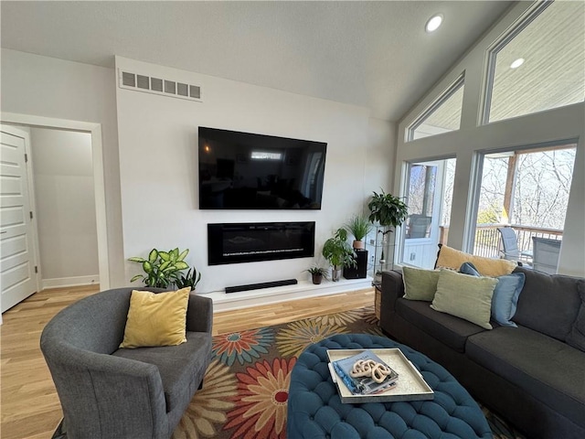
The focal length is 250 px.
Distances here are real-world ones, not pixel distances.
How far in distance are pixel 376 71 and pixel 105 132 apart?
3494 mm

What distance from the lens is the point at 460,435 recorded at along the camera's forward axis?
1041mm

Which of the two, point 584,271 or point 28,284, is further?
point 28,284

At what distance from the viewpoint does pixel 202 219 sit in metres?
3.17

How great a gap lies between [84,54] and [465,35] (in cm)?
446

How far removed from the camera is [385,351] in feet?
5.10

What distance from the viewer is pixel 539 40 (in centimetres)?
275

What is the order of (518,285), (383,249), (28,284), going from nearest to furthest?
(518,285) → (28,284) → (383,249)

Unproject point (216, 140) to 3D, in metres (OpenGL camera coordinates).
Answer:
(-0.94, 0.97, -3.01)

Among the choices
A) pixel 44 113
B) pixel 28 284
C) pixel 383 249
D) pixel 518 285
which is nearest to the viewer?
pixel 518 285

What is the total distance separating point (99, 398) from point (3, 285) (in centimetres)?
297

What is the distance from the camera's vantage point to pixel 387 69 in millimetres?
3328

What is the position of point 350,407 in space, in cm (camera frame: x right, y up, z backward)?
(28, -89, -117)

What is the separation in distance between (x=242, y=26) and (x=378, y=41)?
1597mm

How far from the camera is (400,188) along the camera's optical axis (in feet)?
14.6

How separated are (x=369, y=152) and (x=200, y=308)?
3747 millimetres

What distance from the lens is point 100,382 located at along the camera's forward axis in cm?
112

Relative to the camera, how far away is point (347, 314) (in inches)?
121

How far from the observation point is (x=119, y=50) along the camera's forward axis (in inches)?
102

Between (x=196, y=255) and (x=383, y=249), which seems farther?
(x=383, y=249)

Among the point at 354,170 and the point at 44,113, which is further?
the point at 354,170

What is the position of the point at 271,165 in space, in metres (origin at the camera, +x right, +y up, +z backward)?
(-0.29, 0.74, -3.36)

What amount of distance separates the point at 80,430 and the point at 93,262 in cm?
340
